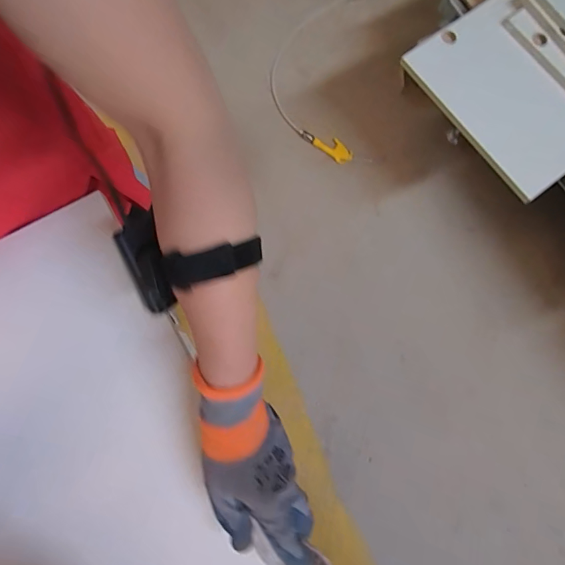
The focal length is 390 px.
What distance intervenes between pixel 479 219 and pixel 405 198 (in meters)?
0.25

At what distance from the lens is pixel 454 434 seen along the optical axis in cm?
107.8

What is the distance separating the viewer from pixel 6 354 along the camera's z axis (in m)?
0.45

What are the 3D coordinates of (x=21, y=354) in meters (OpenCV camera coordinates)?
(-0.300, 0.083, 0.455)

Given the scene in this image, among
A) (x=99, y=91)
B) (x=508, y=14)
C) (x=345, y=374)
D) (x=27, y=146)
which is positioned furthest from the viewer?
(x=345, y=374)

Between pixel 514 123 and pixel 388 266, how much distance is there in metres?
0.52

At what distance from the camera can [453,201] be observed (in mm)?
1268

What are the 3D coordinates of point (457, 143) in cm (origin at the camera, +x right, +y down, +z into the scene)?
(56.0, -44.5, 125.4)

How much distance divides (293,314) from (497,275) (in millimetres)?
668

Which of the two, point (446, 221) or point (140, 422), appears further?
point (446, 221)

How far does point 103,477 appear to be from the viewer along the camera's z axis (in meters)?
0.41

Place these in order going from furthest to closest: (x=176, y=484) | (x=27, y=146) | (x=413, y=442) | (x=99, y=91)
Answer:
(x=413, y=442) > (x=176, y=484) > (x=27, y=146) > (x=99, y=91)

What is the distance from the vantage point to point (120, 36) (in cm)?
17.8

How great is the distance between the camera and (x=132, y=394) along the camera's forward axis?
46.9 centimetres

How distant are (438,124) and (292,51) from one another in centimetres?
54.5

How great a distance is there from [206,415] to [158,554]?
189 mm

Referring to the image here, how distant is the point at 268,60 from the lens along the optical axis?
1.33 meters

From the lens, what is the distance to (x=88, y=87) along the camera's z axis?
0.20 meters

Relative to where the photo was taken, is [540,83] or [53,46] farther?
[540,83]

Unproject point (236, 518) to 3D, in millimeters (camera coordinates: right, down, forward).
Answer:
(-36, 187, 315)

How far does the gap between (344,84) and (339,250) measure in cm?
53.7

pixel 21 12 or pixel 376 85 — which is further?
pixel 376 85

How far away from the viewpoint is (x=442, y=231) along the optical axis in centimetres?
126.7
